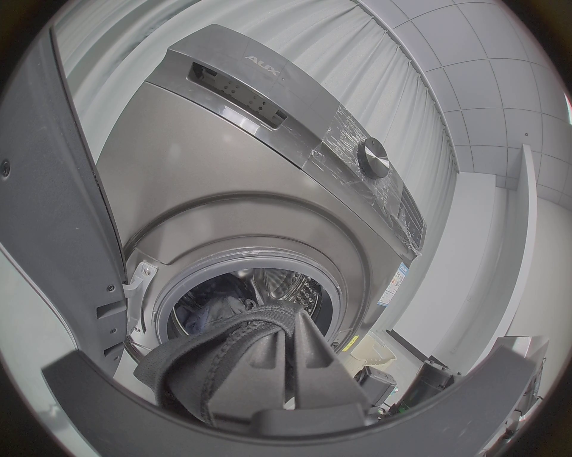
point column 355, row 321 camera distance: 30 cm
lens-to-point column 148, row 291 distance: 15 cm
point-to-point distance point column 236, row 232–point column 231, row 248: 2 cm
